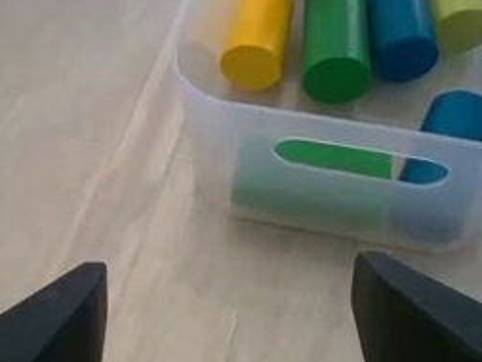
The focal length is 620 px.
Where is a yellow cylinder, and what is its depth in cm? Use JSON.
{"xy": [254, 48], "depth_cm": 28.3}
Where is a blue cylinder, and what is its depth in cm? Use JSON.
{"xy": [399, 4], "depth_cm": 28.9}
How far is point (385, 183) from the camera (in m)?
0.22
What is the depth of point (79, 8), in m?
0.35
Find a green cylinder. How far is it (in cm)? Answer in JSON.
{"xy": [334, 8], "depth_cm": 29.0}
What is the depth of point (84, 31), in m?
0.34
